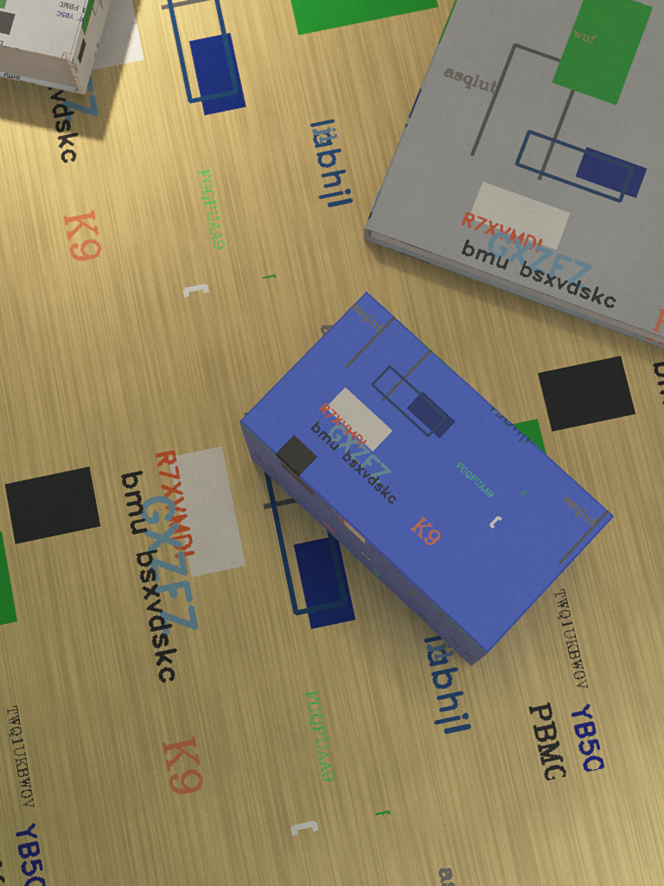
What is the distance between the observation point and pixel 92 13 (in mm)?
688

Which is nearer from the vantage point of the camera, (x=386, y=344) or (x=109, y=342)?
(x=386, y=344)

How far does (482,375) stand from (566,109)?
118mm

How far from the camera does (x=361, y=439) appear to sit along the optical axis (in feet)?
1.95

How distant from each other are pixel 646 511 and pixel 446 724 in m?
0.12

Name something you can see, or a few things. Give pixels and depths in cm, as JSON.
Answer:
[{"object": "box", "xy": [421, 478], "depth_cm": 59.2}]

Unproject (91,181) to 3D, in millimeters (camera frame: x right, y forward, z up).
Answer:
(-104, 697, 113)

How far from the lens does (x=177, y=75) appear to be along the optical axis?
27.79 inches

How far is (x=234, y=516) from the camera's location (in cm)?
66.8

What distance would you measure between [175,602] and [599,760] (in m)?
0.18

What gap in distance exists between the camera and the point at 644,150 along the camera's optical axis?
681 mm

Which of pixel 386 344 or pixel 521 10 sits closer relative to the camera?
pixel 386 344

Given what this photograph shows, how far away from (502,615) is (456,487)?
49 millimetres

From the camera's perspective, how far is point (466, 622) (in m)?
0.58

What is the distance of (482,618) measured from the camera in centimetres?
58.2

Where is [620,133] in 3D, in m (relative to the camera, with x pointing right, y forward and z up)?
(0.122, 0.683, 0.130)

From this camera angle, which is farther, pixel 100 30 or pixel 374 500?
pixel 100 30

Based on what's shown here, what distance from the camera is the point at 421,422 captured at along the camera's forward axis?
1.956ft
